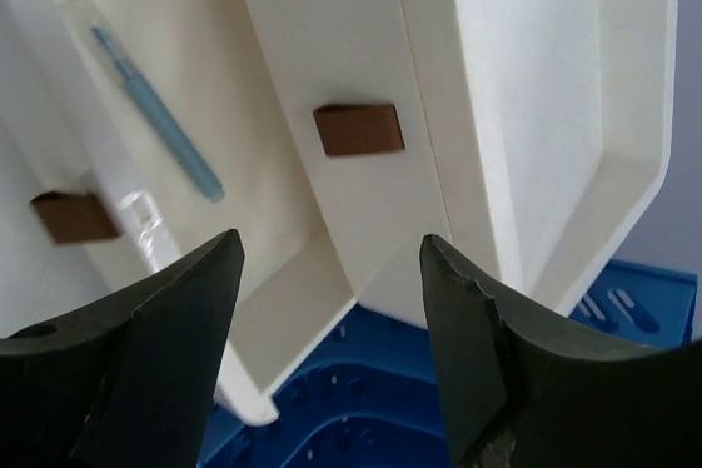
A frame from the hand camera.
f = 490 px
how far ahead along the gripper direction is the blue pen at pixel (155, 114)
11 centimeters
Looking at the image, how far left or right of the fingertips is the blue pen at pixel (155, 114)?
left by 10 centimeters
